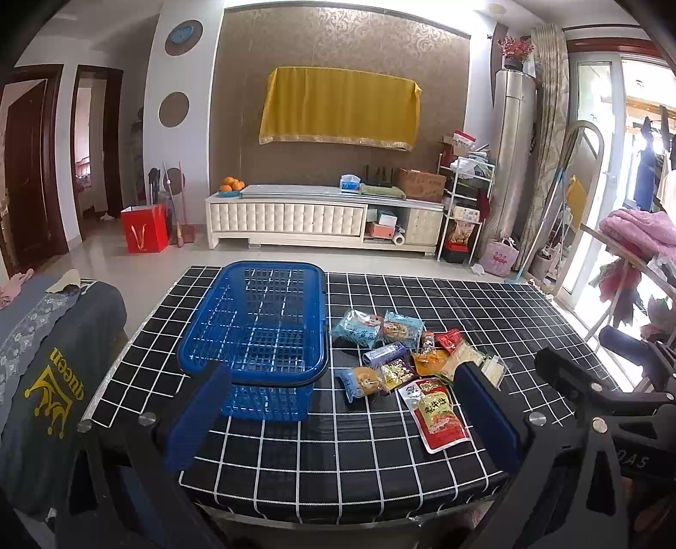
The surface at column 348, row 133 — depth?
That's 1.76 m.
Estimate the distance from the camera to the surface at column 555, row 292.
The depth is 1.54 m.
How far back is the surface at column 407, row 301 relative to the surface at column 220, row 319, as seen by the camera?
0.24 m, approximately.
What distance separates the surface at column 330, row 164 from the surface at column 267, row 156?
0.49 m or so.
